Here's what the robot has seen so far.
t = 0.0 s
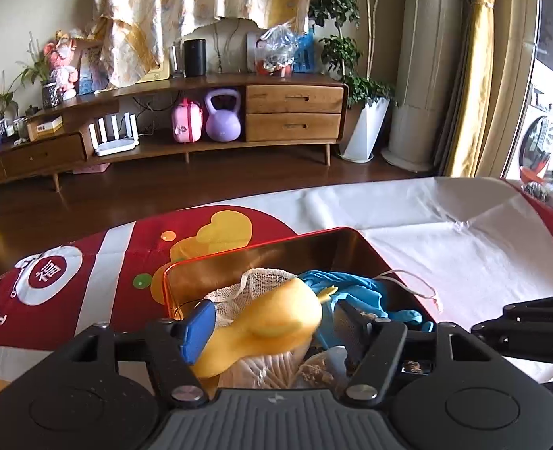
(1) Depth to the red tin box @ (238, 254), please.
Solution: Maybe 9.9 inches.
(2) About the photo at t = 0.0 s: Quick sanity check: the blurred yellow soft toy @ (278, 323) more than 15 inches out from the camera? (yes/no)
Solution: no
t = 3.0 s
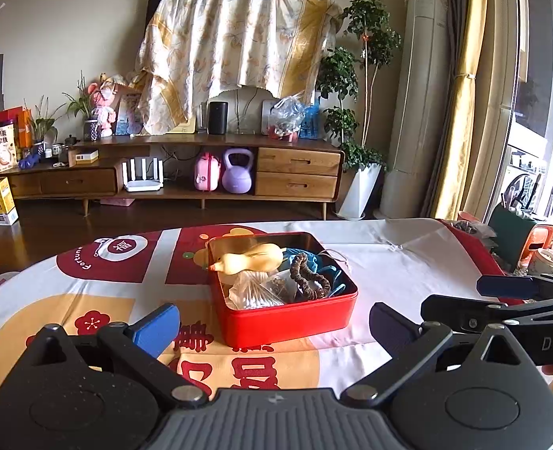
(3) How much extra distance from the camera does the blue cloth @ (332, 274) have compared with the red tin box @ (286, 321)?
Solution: 2.9 inches farther.
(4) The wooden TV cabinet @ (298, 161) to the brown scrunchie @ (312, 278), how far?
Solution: Straight line: 53.4 inches.
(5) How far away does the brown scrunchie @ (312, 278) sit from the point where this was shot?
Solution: I'd estimate 15.7 inches.
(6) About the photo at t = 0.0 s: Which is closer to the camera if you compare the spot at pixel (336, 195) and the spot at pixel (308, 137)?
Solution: the spot at pixel (336, 195)
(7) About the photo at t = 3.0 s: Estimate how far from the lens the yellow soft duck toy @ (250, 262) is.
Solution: 15.6 inches or so.
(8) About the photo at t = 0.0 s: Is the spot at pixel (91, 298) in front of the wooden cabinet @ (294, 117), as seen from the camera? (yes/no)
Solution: yes
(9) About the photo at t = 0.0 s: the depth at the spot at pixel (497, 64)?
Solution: 42.2 inches, roughly.
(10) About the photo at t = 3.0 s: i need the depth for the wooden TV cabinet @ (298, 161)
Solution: 66.2 inches.
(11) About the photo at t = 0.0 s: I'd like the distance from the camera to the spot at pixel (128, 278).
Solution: I'd estimate 11.3 inches.
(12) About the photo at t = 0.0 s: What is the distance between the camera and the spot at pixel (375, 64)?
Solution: 56.6 inches from the camera.
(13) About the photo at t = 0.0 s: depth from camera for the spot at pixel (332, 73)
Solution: The camera is 59.2 inches from the spot at pixel (332, 73).
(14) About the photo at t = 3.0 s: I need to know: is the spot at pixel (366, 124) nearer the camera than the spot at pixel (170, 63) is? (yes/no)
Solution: no
